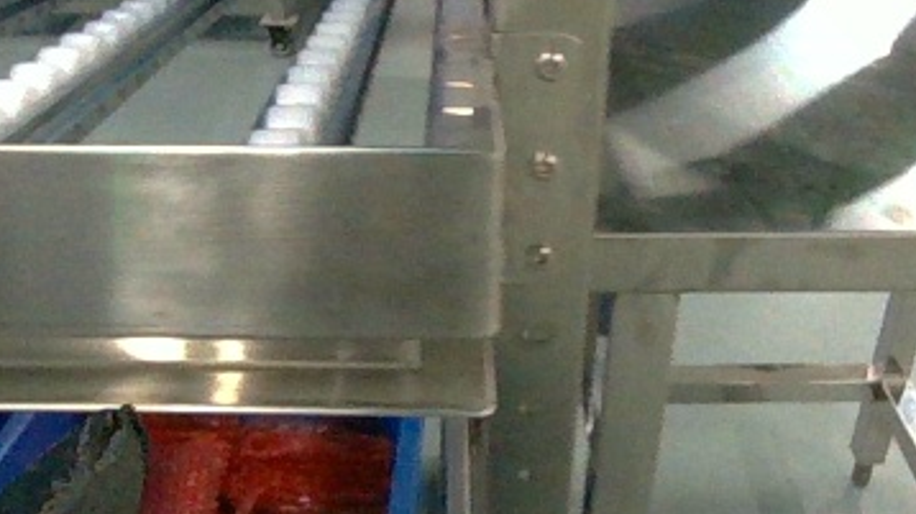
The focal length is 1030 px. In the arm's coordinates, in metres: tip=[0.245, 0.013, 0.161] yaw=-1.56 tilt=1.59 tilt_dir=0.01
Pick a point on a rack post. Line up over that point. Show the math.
Rack post: at (543, 223)
Spot straight below the gripper: below the image
Offset right in the image ≈ 0.027 m
Offset up in the image ≈ 0.339 m
Image right, in the arm's axes = (cos(yaw), sin(yaw)) = (cos(-1.56), sin(-1.56)) = (0.011, -1.000)
Image up, in the arm's axes = (-sin(yaw), cos(yaw)) = (1.000, 0.011)
Move = offset right * image right + offset up * image up = 0.027 * (0.011, -1.000) + 0.339 * (1.000, 0.011) = (0.339, -0.023) m
New position = tip + move = (0.245, 0.013) + (0.339, -0.023) = (0.584, -0.010) m
Length of the move = sqrt(0.339^2 + (-0.023)^2) = 0.340 m
Lined up before moving (within 0.02 m)? 0.340 >= 0.02, so no
